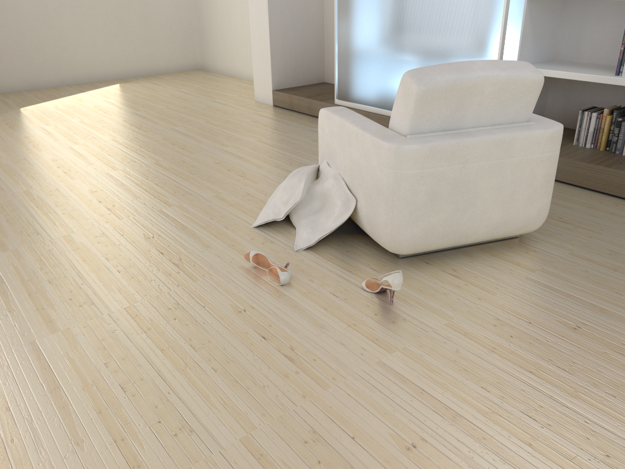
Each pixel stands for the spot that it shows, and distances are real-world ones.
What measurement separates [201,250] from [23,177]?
6.14 ft

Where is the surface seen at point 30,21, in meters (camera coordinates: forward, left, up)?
(6.70, 3.50, 2.64)

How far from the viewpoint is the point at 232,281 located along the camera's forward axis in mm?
2373

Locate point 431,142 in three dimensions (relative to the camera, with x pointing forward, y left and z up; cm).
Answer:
(222, -49, 38)

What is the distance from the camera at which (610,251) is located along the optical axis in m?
2.56

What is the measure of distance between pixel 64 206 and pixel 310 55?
136 inches

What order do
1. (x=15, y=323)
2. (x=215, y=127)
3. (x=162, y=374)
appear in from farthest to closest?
1. (x=215, y=127)
2. (x=15, y=323)
3. (x=162, y=374)

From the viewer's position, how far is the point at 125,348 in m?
1.95

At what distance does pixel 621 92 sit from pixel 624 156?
0.58 metres

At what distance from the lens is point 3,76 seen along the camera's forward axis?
6713 millimetres

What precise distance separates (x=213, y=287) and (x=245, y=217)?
77 cm

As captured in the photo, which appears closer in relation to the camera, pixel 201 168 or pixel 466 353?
pixel 466 353

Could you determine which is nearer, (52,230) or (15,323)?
(15,323)

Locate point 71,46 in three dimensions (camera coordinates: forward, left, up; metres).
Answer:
(7.08, 3.15, 2.46)

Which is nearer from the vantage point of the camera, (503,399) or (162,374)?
(503,399)

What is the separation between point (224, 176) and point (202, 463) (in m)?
2.44

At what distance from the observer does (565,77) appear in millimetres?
3458

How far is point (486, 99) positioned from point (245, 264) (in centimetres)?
129

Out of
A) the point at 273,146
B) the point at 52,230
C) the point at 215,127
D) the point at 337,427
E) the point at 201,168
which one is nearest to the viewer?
the point at 337,427

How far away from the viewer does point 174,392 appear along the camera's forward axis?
173 centimetres

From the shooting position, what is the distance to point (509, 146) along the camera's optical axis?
2.34 m

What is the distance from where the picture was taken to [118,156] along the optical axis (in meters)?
4.15

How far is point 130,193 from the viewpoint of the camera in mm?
3401
